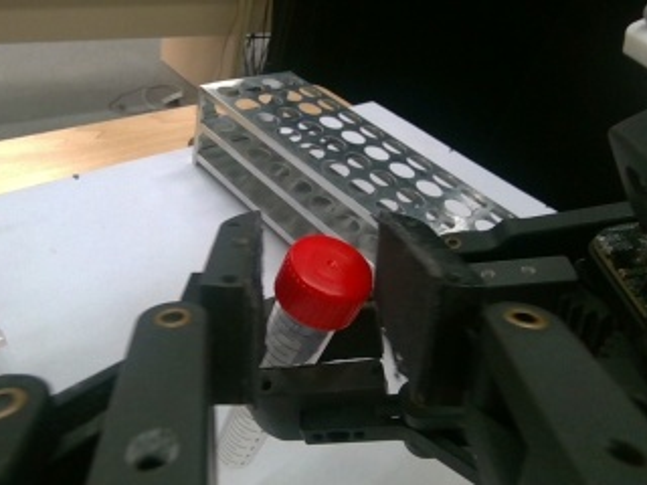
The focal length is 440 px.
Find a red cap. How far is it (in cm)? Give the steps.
Pixel: (324, 279)
Endpoints: (283, 262), (363, 302)
Apparent size = sqrt((363 - 283)^2 + (302 - 262)^2) = 89 px
True size: about 2.0 cm
Distance = focal length * true size / apparent size = 440 * 2.0 / 89 = 9.9 cm
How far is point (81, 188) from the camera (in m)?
0.334
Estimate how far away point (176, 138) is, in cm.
45.1
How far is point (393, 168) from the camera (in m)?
0.306
